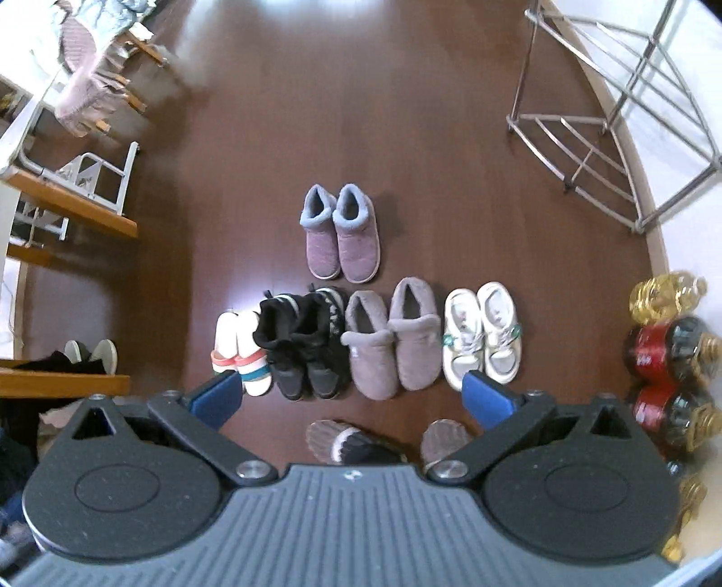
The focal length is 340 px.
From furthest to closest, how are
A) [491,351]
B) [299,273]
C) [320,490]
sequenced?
[299,273], [491,351], [320,490]

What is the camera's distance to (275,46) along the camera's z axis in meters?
1.175

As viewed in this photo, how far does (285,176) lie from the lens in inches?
39.89

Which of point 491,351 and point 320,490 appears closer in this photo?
point 320,490

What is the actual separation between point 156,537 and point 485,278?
2.883 ft

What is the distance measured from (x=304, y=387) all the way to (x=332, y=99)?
37.44 inches

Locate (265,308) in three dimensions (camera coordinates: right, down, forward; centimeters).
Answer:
(-23.2, 3.1, 81.5)

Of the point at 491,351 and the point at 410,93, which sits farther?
the point at 410,93

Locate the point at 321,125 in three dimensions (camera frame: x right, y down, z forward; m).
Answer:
(-0.126, -0.571, 1.025)

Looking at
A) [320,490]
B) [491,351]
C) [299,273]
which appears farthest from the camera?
[299,273]

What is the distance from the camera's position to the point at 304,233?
959 millimetres

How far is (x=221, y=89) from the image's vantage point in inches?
46.76

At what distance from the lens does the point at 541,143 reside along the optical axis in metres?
0.856

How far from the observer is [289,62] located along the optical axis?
1129 millimetres

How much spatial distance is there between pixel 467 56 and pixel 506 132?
38.8 centimetres

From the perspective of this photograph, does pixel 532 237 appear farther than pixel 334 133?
No

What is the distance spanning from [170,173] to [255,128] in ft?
1.332

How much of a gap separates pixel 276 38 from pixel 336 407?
1.561m

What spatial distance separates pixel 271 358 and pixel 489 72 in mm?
1176

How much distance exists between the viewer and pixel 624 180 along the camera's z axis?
29.72 inches

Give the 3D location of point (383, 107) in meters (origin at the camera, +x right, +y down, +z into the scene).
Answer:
(0.082, -0.625, 0.990)

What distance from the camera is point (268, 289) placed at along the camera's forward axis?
95.5 centimetres

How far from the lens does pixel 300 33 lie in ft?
3.820
